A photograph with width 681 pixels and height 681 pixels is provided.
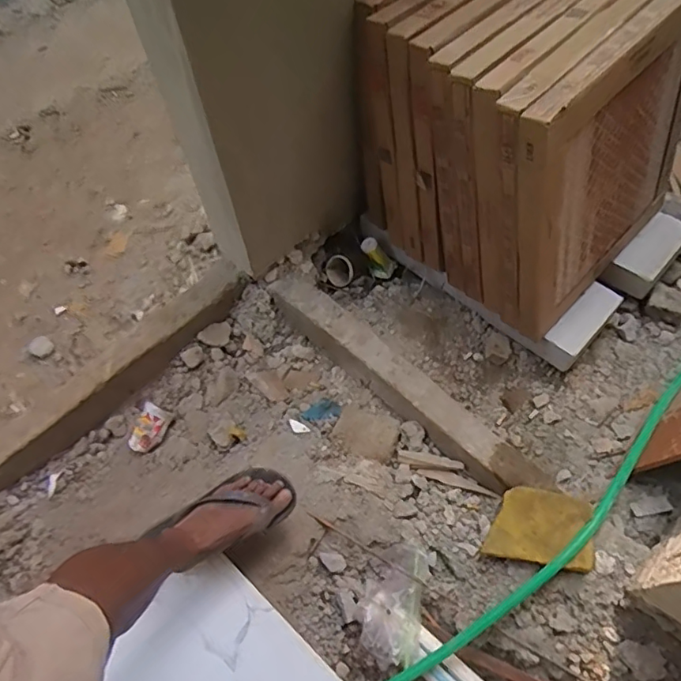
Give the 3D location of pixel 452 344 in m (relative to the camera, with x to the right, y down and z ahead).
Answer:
(0.249, 0.010, 1.218)

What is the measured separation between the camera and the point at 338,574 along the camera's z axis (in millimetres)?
1026

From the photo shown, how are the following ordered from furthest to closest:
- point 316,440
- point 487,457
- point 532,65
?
point 316,440
point 487,457
point 532,65

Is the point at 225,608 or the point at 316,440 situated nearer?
the point at 225,608

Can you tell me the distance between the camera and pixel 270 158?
1.142 metres

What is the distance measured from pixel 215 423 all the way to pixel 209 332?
0.692 feet

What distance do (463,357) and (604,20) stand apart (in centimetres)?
65.9

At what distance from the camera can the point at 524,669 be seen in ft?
3.015

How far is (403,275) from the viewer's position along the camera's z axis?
1.308 m

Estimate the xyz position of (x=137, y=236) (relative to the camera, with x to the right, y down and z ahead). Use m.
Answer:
(-0.598, -0.305, 1.606)

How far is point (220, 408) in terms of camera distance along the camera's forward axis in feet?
3.873

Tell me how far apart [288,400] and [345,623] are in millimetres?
443

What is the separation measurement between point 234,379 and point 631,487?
81.7 centimetres

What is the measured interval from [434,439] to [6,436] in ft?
2.654

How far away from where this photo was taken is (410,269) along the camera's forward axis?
128.6 cm

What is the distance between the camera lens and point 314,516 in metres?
1.034

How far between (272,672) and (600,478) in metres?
0.682

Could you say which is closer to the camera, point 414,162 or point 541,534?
point 541,534

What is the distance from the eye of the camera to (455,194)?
3.331 ft

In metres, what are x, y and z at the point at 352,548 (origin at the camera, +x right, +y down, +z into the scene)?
(0.023, 0.395, 1.037)

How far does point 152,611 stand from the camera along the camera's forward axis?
909mm

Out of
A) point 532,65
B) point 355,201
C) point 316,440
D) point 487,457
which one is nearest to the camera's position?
point 532,65

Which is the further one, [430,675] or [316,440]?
[316,440]
